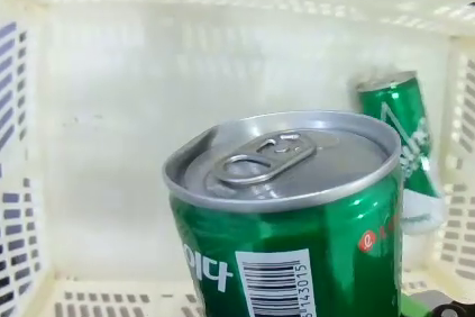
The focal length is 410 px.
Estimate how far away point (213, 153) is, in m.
0.114
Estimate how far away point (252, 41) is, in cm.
31.7
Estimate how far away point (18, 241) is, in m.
0.250
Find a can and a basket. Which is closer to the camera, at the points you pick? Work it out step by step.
Can: at (286, 198), depth: about 8.4 cm
Basket: at (101, 27), depth: about 29.0 cm
Compare the depths: 8.4 < 29.0
Closer: can
